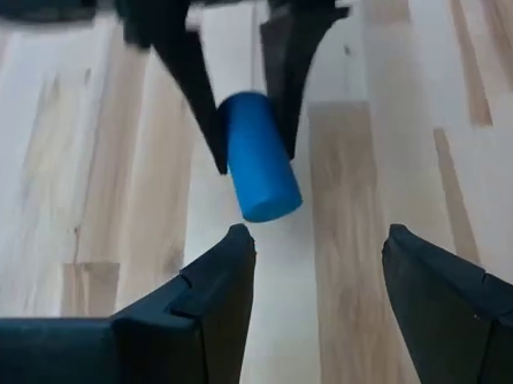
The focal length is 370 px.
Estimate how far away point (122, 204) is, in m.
0.264
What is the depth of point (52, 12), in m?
0.139
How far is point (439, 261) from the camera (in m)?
0.081
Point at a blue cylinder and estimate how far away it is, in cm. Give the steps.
Location: (265, 183)
Edges: (228, 165), (283, 148)
Size in pixels = √((283 - 228)² + (165 - 148)²) = 58 px
Real size ≈ 3.1 cm
Distance = focal length · real size / size in pixels = 370 · 3.1 / 58 = 19.8 cm
